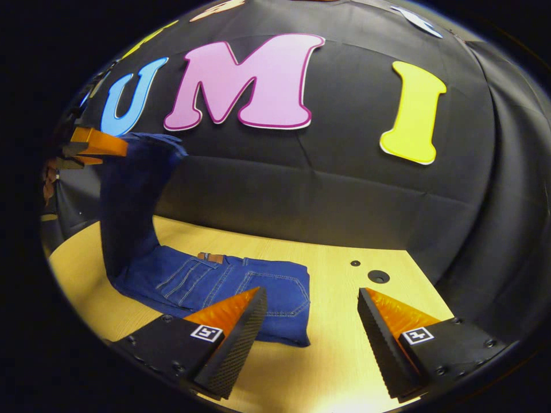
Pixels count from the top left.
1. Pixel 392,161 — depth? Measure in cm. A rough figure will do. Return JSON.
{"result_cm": 32}
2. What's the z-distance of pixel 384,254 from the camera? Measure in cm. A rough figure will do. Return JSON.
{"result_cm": 43}
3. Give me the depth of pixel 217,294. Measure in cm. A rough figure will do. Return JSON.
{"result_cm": 26}
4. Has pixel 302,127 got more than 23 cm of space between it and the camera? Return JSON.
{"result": true}
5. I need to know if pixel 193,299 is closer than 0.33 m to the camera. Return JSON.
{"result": true}
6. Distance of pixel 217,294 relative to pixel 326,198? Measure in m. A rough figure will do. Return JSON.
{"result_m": 0.32}
